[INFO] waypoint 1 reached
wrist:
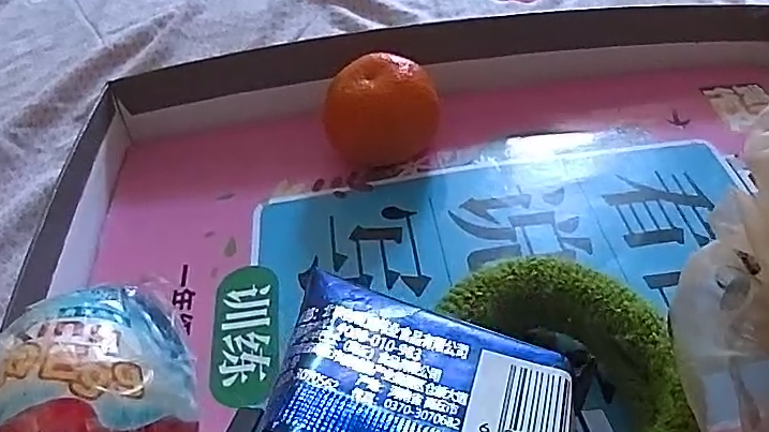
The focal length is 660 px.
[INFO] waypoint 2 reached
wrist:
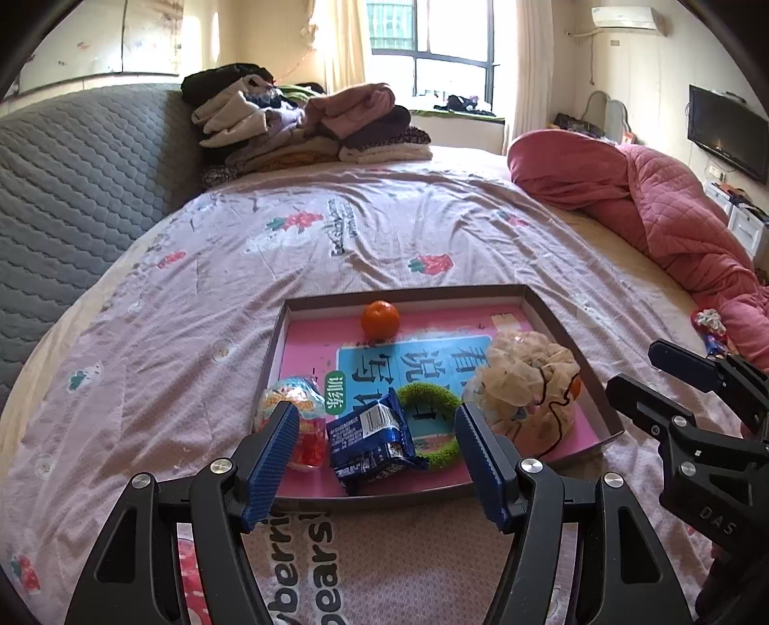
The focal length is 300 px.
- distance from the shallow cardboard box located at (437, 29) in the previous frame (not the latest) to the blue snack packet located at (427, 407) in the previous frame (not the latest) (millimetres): 185
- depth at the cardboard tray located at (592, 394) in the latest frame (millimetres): 226
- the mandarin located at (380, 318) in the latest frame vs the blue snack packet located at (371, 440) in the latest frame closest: blue snack packet
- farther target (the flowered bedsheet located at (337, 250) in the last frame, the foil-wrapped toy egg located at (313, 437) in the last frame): flowered bedsheet
